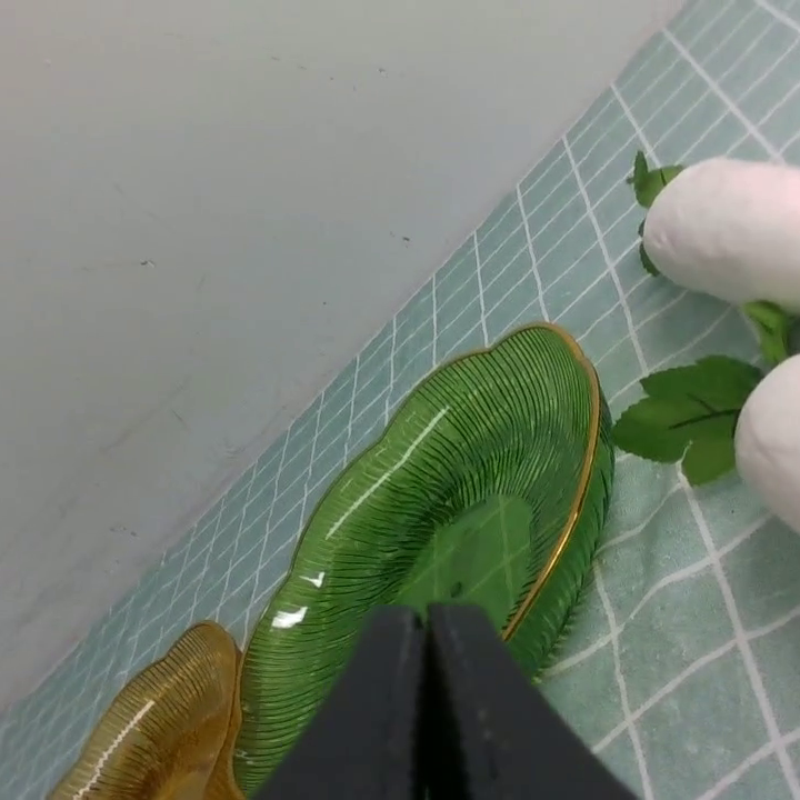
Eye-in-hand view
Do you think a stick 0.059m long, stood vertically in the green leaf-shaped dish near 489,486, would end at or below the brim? no
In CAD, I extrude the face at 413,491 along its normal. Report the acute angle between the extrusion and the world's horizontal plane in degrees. 31°
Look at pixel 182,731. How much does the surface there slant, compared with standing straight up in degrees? 49°
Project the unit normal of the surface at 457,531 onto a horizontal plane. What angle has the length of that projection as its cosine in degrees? 90°
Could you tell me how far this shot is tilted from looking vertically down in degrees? 71°
